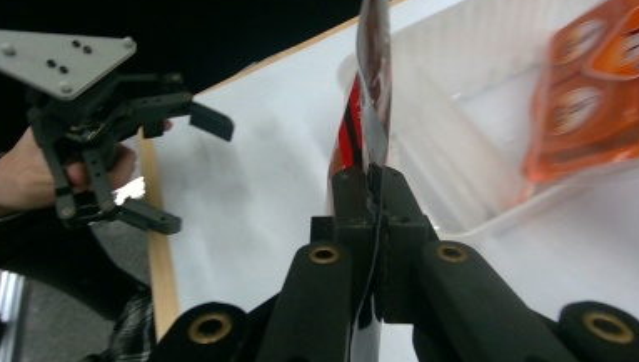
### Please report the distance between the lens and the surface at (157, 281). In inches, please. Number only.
13.0

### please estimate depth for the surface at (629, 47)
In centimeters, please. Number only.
20.8

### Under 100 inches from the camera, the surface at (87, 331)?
Yep.

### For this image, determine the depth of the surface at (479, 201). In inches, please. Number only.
10.8

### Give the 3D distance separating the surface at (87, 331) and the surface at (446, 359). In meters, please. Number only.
1.350

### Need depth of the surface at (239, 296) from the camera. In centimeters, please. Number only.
28.7

